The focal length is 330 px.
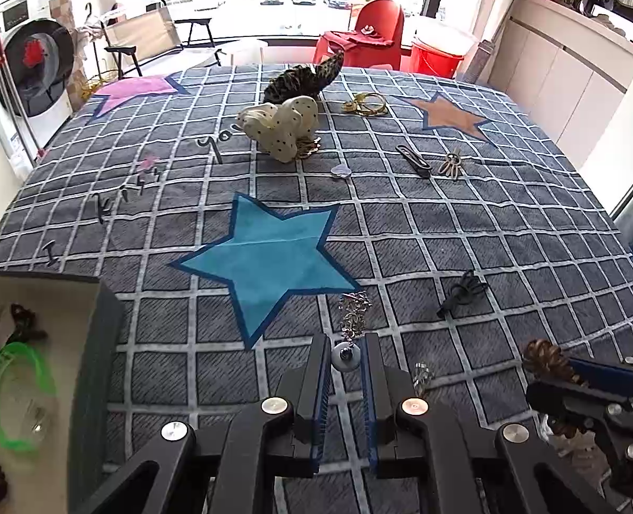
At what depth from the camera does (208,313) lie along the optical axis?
201 mm

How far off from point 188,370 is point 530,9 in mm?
2227

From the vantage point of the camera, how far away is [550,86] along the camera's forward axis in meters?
1.218

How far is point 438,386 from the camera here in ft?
0.584

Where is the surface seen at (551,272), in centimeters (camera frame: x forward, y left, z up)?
(23.9, -21.1, -1.3)

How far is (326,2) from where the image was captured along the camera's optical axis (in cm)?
156.3

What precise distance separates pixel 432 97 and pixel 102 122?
485 millimetres

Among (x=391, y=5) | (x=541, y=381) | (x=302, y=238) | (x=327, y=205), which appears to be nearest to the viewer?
(x=541, y=381)

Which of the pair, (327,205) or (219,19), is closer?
(327,205)

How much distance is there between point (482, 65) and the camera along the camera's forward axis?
5.110 ft

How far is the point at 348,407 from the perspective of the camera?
170 millimetres

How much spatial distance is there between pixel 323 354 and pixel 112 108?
0.476m

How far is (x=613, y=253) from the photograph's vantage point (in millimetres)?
266

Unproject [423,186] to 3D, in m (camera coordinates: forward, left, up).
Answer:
(0.294, -0.101, 0.068)

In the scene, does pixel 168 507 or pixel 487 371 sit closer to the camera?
pixel 168 507

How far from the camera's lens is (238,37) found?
1662 mm

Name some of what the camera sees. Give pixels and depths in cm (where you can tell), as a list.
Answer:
- open box [27, 284]
- green bangle [16, 395]
- dark clip [415, 160]: 31.4 cm
- bracelet [544, 358]
- bronze clip [453, 163]: 32.2 cm
- grey checked cloth [502, 226]: 26.8 cm

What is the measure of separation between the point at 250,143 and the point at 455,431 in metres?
0.315
